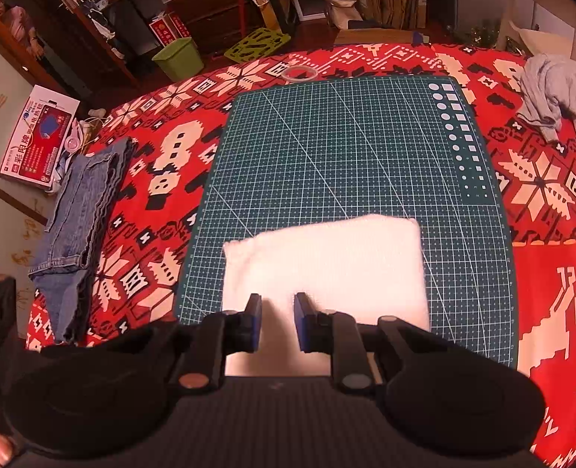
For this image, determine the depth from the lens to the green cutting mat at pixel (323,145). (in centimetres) 27.5 centimetres
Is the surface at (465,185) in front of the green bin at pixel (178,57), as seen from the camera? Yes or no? yes
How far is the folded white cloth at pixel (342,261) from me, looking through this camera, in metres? 0.176 metres
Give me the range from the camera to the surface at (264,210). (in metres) 0.261 metres
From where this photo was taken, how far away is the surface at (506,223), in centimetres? 18.8 centimetres
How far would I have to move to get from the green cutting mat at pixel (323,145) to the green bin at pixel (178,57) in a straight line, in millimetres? 1491 millimetres
